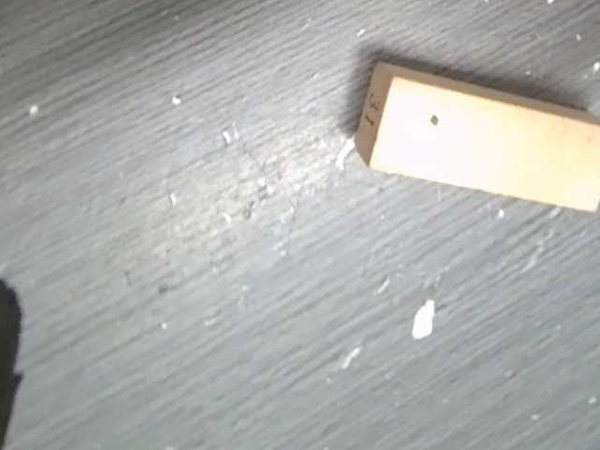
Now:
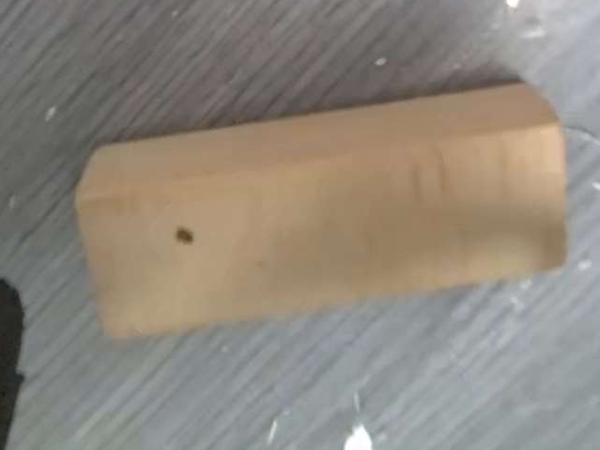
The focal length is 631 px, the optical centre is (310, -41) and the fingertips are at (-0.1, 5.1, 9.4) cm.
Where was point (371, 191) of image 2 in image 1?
[526, 133]
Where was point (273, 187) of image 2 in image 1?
[483, 111]
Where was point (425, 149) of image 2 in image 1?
[558, 120]
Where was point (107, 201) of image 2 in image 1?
[404, 84]
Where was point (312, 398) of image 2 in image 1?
[413, 270]
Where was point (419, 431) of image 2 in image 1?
[461, 316]
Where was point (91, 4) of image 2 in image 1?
out of view
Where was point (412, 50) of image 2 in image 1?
[544, 73]
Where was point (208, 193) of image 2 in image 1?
[454, 101]
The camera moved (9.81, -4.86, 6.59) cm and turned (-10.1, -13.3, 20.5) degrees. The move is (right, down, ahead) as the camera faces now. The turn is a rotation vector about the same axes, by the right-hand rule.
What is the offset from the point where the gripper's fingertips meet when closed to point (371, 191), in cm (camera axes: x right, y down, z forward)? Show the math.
In image 1: (526, 133)
Lens distortion: small
Corrected for the turn = (526, 133) rotated by (10.1, 13.3, -20.5) degrees = (731, -88)
Shift in x = 731 - 371 = 360 px
Pixels from centre = 731 - 310 = 421 px
Depth = (focal length × move right - pixels from centre × move ahead) / shift = (631 × 9.81 - 421 × 6.59) / 360 = (6190.11 - 2774.39) / 360 = 3415.72 / 360 = 9.5 cm
Right of the camera ≈ 0.9 cm
Down from the camera ≈ 3.3 cm
Offset = (right, down, depth) - fingertips = (0.9, 3.3, 9.5) - (-0.1, 5.1, 9.4) = (1.0, -1.8, 0.1) cm
If I closed now, would that point be between the fingertips? maybe
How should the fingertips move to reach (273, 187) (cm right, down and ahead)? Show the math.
In image 1: (483, 111)
Lens distortion: small
Corrected for the turn = (483, 111) rotated by (10.1, 13.3, -20.5) degrees = (674, -94)
Shift in x = 674 - 273 = 401 px
Pixels from centre = 674 - 310 = 364 px
Depth = (focal length × move right - pixels from centre × move ahead) / shift = (631 × 9.81 - 364 × 6.59) / 401 = (6190.11 - 2398.76) / 401 = 3791.35 / 401 = 9.5 cm
Right of the camera ≈ -0.6 cm
Down from the camera ≈ 3.2 cm
Offset = (right, down, depth) - fingertips = (-0.6, 3.2, 9.5) - (-0.1, 5.1, 9.4) = (-0.5, -1.9, 0.1) cm
If I closed now, would that point be between the fingertips? maybe
